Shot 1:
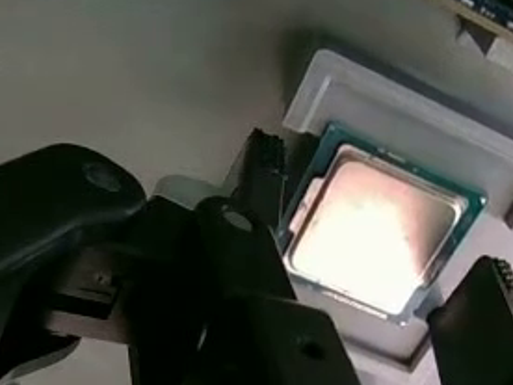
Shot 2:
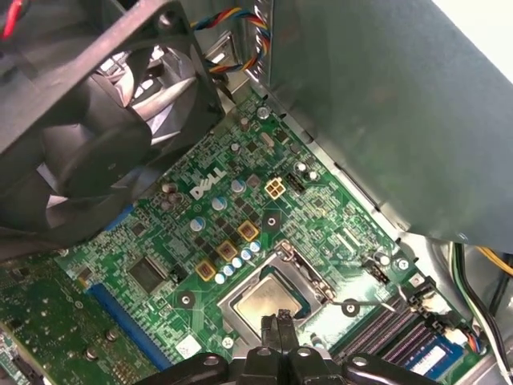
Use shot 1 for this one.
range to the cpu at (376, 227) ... 156 mm
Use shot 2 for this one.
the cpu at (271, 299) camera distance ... 199 mm
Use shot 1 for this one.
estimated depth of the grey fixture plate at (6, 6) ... 159 mm
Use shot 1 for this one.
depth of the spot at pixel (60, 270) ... 105 mm
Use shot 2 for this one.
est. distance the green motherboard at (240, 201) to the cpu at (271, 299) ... 65 mm
